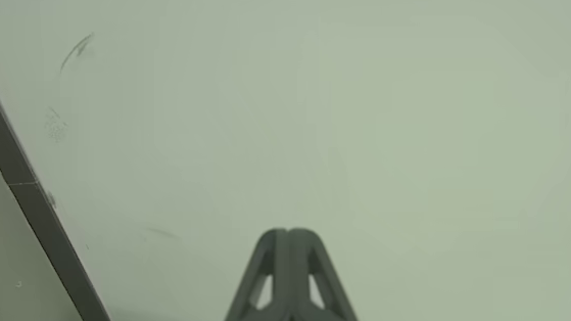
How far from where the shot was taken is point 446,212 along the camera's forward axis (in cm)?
57.8

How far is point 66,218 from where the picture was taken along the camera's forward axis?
2.183 ft

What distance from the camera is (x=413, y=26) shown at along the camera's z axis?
487 mm

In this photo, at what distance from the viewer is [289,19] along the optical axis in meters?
0.501

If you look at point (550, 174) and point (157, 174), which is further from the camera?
point (157, 174)

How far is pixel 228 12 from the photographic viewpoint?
507 millimetres

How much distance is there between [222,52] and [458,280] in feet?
1.325

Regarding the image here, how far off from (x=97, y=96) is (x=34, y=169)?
147 millimetres

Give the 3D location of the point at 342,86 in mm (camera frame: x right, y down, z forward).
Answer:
(62, -76, 525)

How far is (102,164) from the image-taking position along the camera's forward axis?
0.614m

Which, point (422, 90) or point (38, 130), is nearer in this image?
point (422, 90)

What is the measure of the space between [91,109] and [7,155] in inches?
5.56

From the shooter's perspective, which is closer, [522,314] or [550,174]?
[550,174]

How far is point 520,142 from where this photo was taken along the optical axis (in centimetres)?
52.5

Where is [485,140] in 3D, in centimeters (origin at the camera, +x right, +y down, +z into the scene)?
(21.7, -2.1, 53.1)

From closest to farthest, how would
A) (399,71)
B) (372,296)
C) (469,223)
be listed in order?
(399,71) < (469,223) < (372,296)

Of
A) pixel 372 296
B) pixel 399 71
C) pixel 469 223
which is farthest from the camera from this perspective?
pixel 372 296

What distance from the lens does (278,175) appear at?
58.6 cm

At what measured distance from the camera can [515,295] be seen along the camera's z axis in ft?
2.038

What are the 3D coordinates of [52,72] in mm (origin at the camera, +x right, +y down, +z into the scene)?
(-256, -97, 563)

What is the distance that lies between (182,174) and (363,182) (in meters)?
0.217

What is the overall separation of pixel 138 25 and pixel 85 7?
5.7 cm

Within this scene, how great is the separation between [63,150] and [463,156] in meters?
0.470
